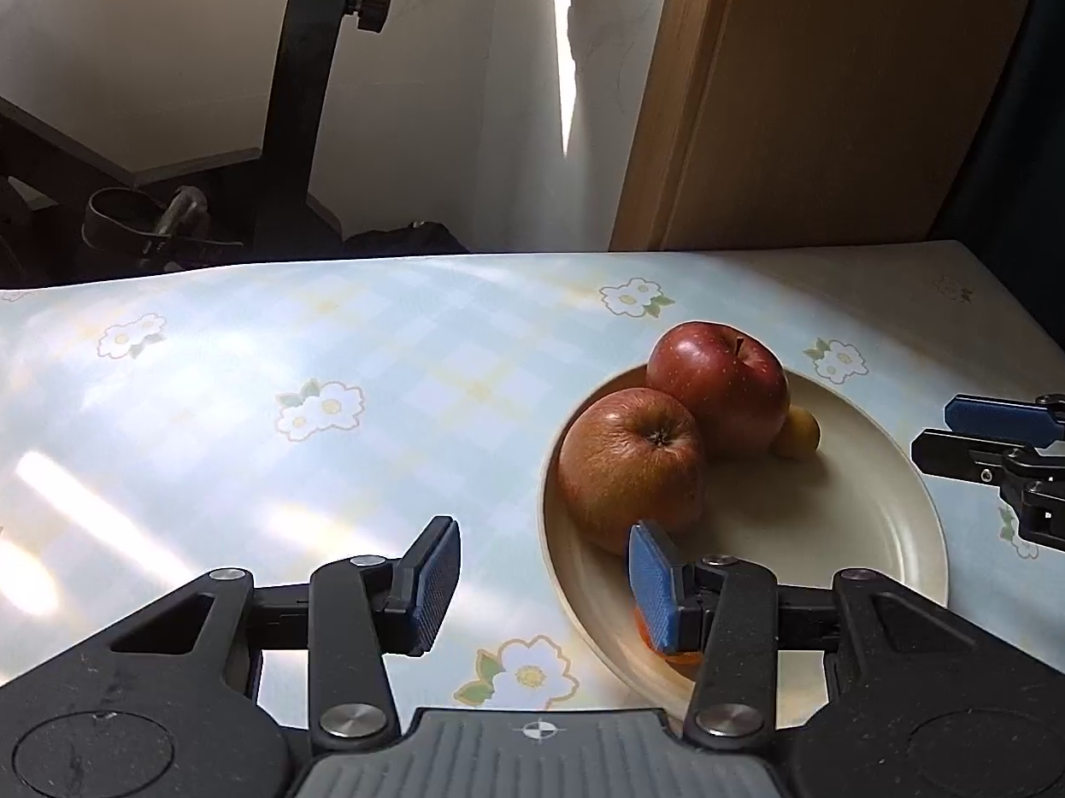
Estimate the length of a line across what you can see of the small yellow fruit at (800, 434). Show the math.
Actual span ≈ 2.6 cm
Edges: (789, 459), (811, 411)
Apparent span = √((811 - 789)² + (459 - 411)²) = 53 px
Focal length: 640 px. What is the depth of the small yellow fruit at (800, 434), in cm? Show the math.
Depth = focal length · actual span / apparent span = 640 · 2.6 / 53 = 31.4 cm
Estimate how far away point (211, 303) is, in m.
0.345
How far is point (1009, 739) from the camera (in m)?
0.046
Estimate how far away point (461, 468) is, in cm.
29.1
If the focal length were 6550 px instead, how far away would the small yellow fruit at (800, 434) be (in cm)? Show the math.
Depth = focal length · actual span / apparent span = 6550 · 2.6 / 53 = 321.3 cm
